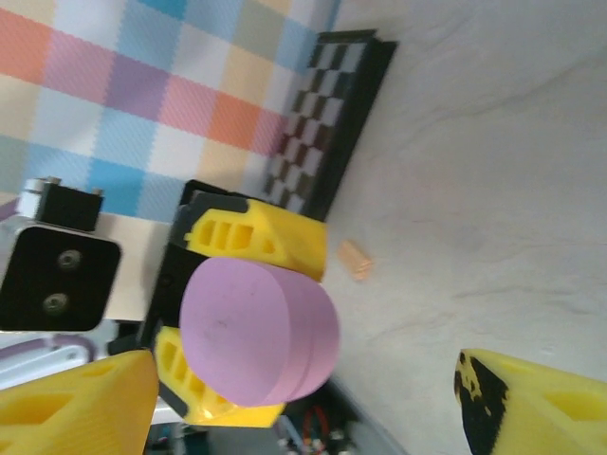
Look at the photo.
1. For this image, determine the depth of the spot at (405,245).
434 mm
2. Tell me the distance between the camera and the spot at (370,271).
476 mm
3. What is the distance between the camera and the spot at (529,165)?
325 mm
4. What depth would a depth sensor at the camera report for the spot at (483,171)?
364 mm
